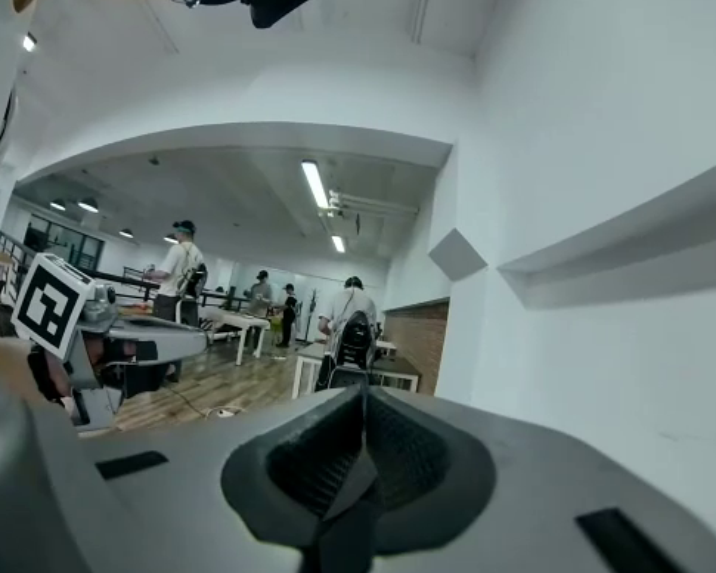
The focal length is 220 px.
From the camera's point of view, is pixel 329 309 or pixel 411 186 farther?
pixel 411 186

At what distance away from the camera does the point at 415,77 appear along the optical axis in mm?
1107

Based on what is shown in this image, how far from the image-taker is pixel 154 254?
5001 millimetres

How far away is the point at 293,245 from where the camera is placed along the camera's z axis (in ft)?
17.61

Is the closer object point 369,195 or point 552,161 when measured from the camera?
point 552,161

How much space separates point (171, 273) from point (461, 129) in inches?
120.70

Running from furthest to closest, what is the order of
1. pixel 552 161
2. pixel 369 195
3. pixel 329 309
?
1. pixel 369 195
2. pixel 329 309
3. pixel 552 161

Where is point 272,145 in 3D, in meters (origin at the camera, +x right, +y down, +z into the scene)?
(-0.593, -0.966, 1.318)

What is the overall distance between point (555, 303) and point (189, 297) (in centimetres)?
326.5

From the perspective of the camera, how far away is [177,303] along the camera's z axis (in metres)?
2.21

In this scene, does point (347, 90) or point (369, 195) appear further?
point (369, 195)

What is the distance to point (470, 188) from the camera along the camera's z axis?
0.87 m

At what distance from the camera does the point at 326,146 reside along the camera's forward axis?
1.27 meters

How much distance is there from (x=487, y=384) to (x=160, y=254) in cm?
751.2

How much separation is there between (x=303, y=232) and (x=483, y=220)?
4.98 metres

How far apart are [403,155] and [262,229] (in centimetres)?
497.8

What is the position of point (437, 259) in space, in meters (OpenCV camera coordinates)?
(0.439, -0.148, 1.180)

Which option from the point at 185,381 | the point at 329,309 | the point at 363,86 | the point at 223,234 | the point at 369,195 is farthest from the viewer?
the point at 223,234

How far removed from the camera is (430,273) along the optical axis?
1948 millimetres

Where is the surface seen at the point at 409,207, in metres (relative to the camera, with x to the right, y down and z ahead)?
(0.762, -1.162, 3.118)

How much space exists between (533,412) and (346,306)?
4.751ft

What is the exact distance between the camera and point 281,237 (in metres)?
5.35

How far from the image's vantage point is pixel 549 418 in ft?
1.71
